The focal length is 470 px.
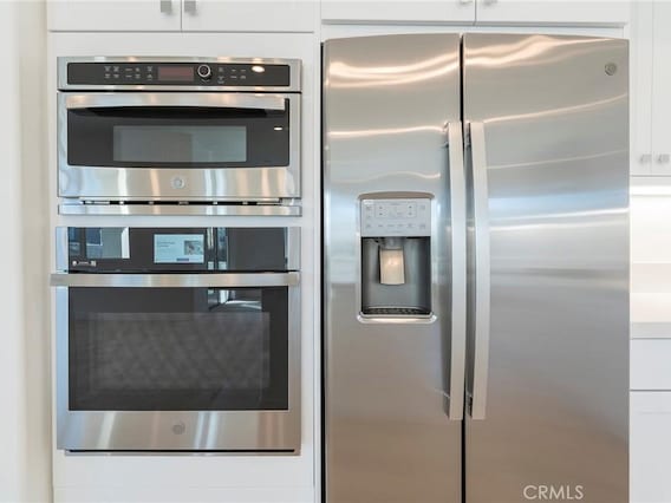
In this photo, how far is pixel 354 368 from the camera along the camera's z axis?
121 centimetres

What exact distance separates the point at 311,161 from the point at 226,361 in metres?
0.57

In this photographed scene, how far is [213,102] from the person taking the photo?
4.00 feet

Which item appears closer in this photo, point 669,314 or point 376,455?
point 376,455

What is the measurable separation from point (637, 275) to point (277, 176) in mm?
1560

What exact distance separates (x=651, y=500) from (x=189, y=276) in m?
1.45

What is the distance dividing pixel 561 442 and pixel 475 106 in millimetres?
879

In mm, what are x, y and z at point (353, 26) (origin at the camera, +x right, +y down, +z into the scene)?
(50, -602, 1270)

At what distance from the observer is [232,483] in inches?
50.8

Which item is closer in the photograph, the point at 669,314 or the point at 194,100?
the point at 194,100

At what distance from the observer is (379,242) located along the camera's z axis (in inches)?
48.4

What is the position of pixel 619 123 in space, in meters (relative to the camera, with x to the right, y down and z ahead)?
(0.72, -0.32, 1.18)

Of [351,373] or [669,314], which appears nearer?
[351,373]

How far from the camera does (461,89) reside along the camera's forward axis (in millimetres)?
1183

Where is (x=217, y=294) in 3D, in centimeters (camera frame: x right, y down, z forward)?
(-30, 11, 124)

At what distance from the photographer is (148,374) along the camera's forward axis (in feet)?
4.11

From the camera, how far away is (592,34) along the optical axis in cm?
126

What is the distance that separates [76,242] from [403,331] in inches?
34.5

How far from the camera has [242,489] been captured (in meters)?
1.29

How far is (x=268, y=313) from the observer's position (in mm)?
1251

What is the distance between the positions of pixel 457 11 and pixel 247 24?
1.83 ft
